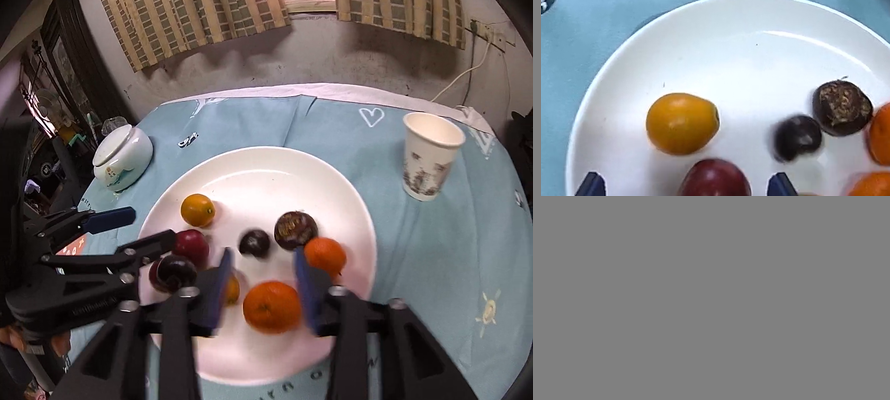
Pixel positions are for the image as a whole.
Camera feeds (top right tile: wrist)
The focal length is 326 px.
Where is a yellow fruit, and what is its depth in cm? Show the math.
Position in the image: (681, 123)
Edges: (644, 124), (719, 124)
Apparent size = 719 - 644 = 75 px
Actual size ≈ 4.2 cm
Depth = focal length * actual size / apparent size = 326 * 4.2 / 75 = 18.3 cm
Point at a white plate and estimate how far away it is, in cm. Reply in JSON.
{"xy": [738, 34], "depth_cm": 23.6}
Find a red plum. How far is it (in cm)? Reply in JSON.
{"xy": [713, 193], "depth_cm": 15.5}
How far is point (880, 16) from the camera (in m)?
0.27
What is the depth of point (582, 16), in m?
0.26
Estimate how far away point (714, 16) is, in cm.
23.2
